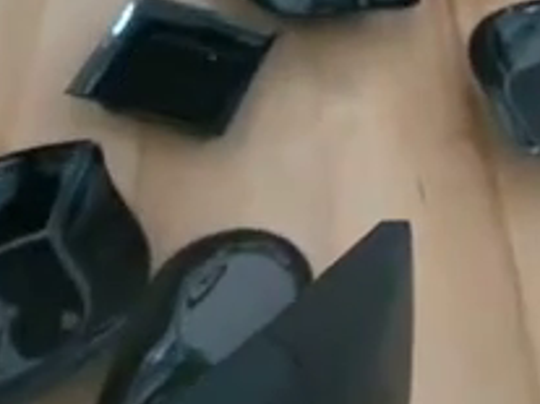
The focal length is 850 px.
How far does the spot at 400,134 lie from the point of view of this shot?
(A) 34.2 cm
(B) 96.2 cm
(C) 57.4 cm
A
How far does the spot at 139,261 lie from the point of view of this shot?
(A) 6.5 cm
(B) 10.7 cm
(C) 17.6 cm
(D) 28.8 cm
D
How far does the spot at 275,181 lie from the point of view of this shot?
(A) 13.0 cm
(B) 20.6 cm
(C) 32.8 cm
C
